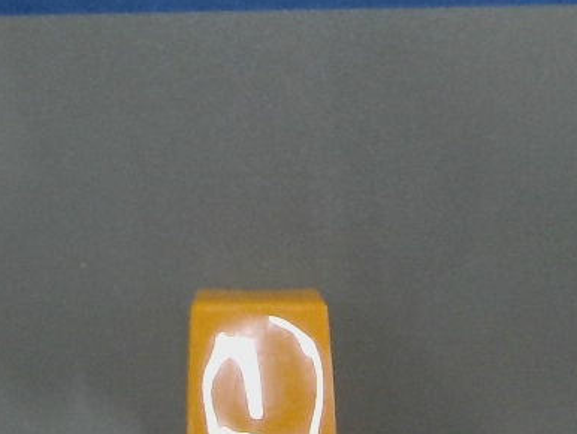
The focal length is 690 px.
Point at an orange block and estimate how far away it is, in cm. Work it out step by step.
Location: (260, 416)
Edges: (189, 387), (332, 387)
Size in the image = 332 - 189 = 143 px
True size ≈ 2.9 cm
Distance = focal length · true size / size in the image = 690 · 2.9 / 143 = 14.0 cm
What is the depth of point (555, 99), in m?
0.177
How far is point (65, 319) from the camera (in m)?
0.175
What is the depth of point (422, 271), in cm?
17.5
